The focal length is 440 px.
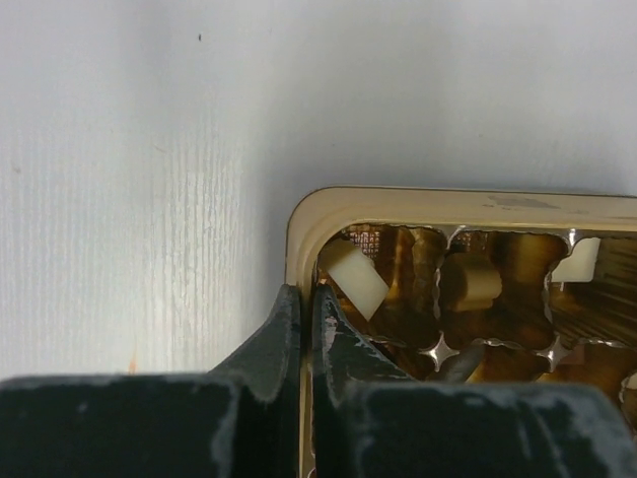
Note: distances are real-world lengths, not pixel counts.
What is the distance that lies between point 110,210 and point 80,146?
0.03 metres

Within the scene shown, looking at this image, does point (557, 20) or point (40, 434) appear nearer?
point (40, 434)

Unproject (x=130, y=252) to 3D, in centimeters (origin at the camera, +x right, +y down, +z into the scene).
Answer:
(-8.5, 0.6, 19.6)

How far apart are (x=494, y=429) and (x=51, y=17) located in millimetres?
215

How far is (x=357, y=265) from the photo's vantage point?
17.5 cm

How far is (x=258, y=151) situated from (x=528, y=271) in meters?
0.13

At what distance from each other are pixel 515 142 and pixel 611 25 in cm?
6.8

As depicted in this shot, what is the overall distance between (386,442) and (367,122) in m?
0.18

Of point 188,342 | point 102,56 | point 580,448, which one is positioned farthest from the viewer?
point 188,342

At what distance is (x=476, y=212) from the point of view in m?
0.15

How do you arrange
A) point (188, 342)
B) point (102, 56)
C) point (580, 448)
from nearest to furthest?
point (580, 448), point (102, 56), point (188, 342)

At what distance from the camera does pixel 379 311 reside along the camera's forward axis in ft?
0.63

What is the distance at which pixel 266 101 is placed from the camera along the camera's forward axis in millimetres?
191

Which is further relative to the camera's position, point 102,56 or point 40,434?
point 102,56

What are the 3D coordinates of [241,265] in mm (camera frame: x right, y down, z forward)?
(-35, 12, 203)

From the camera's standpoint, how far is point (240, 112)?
19.1cm

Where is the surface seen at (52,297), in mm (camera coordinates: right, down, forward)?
(-121, 27, 196)

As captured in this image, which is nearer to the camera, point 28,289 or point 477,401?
point 477,401

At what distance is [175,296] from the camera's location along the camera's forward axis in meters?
0.20

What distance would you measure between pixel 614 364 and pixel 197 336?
187 millimetres

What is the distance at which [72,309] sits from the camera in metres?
0.20

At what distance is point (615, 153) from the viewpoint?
213mm

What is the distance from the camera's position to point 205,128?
0.624 feet
